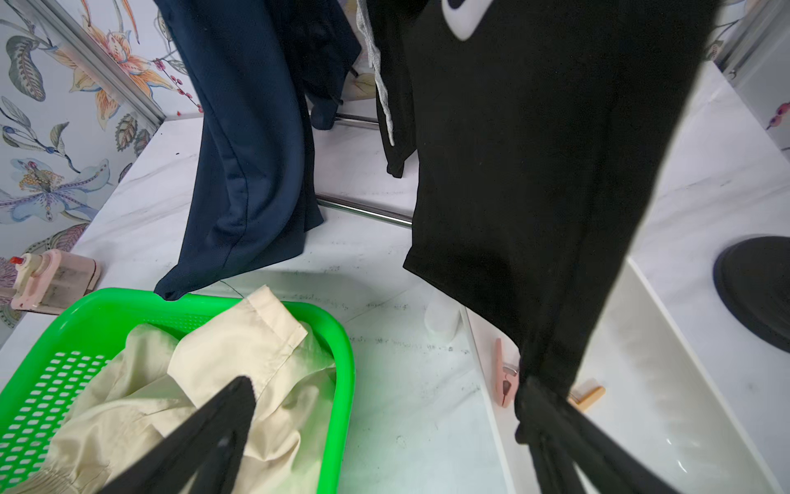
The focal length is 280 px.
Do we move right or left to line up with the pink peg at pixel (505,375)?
Right
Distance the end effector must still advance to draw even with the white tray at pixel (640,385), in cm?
11.1 centimetres
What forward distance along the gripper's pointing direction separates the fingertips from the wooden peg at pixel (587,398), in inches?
4.2 inches
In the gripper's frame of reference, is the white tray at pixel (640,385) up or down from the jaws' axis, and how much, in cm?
Down 14.2 centimetres
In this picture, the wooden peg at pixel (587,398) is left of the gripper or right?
Right
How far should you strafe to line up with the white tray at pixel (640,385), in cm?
Right 23.6 centimetres
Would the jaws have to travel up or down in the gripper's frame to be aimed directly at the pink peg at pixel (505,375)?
Down
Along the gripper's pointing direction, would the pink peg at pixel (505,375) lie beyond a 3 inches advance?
Yes
